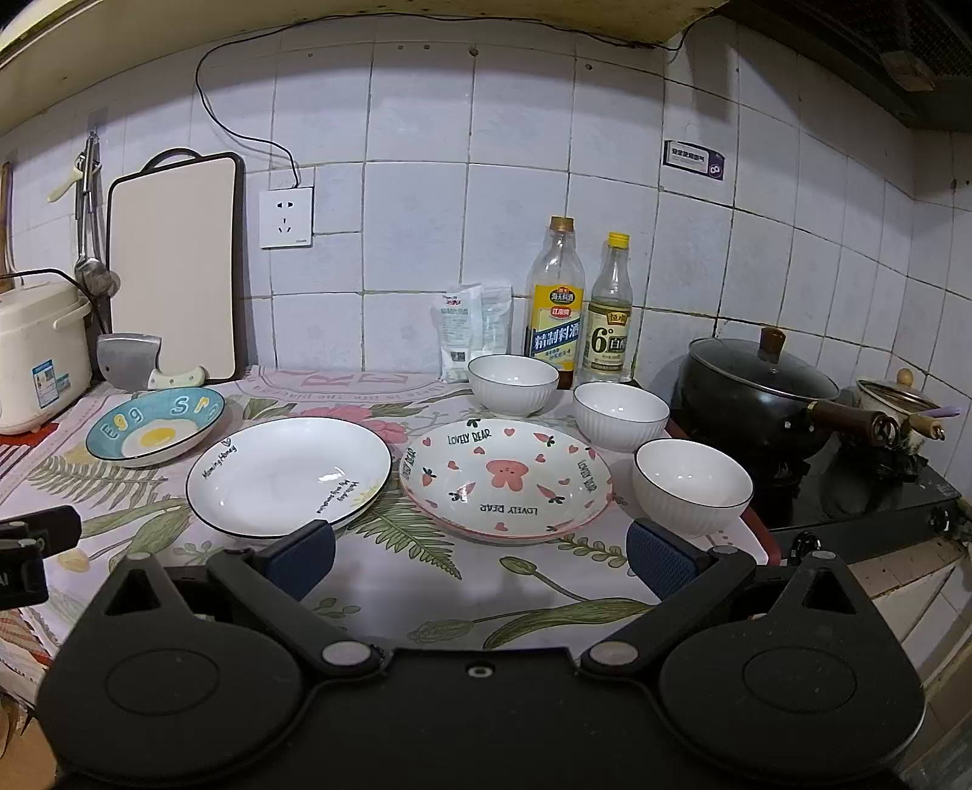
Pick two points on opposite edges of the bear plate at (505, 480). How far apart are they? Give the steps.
Actual size ~ 19.6 cm
Edge pixels: (399, 476), (611, 486)
Apparent size = sqrt((611 - 399)**2 + (486 - 476)**2) = 212 px
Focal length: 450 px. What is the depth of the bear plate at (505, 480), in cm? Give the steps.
Distance from the camera = focal length * actual size / apparent size = 450 * 19.6 / 212 = 41.6 cm
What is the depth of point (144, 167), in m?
0.504
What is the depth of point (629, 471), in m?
0.485
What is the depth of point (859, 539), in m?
0.489
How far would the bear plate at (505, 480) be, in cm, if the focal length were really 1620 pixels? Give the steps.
Distance from the camera = focal length * actual size / apparent size = 1620 * 19.6 / 212 = 149.8 cm
